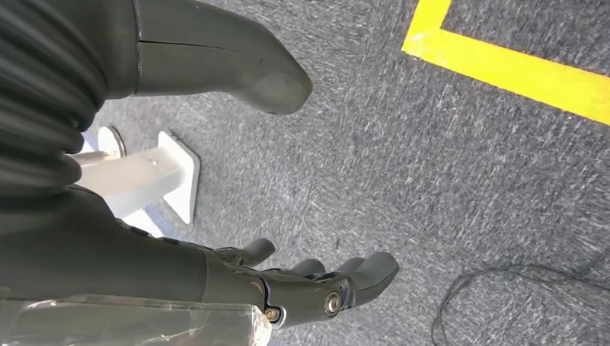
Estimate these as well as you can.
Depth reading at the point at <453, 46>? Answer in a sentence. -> The z-distance from the camera to the point at <453, 46> is 0.555 metres.
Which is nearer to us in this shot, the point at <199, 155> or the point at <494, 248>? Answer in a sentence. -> Comparing how far the point at <199, 155> and the point at <494, 248> are from the camera, the nearer is the point at <494, 248>.
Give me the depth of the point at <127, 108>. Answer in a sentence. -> The range from the camera to the point at <127, 108> is 1.478 metres.
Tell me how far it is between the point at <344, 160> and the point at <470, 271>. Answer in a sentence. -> As the crow flies, the point at <344, 160> to the point at <470, 271> is 0.341 metres.
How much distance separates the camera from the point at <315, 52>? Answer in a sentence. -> Along the camera's viewing axis, the point at <315, 52> is 0.745 metres out.
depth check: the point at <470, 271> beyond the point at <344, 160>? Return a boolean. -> False
